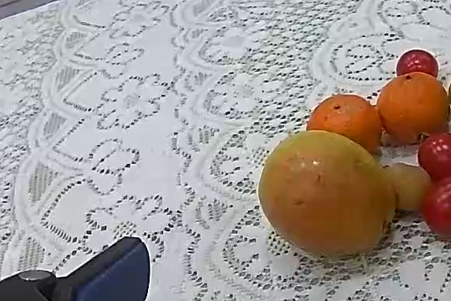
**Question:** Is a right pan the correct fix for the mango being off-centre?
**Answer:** Yes

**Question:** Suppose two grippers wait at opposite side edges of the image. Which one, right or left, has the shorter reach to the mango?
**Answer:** Right

